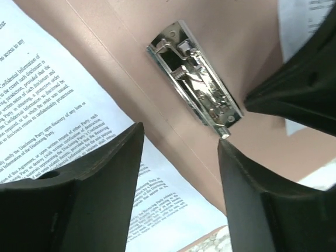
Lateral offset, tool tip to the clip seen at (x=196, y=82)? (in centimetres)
Right by 1.2 centimetres.
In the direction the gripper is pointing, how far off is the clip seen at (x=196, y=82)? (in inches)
2.2 inches.
